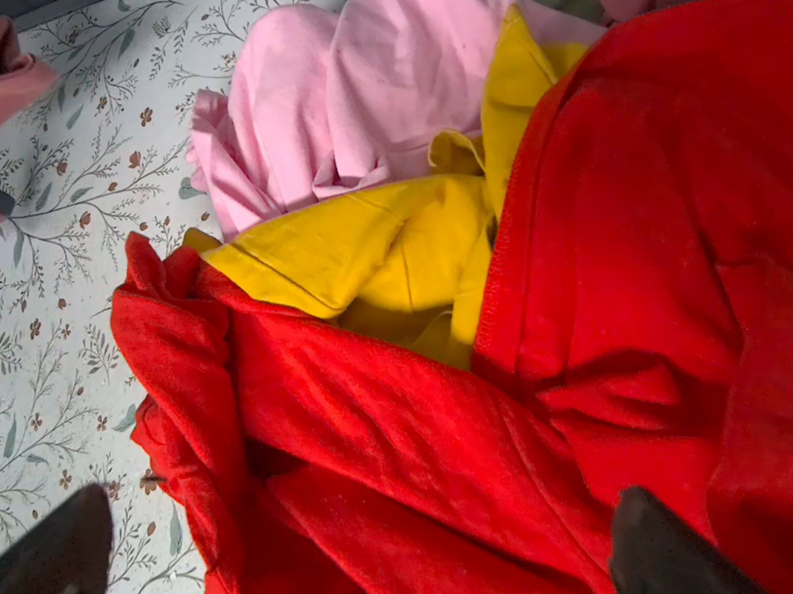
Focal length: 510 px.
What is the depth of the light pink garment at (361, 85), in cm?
30.0
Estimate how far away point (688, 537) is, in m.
0.079
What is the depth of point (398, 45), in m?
0.290
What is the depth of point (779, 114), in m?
0.182
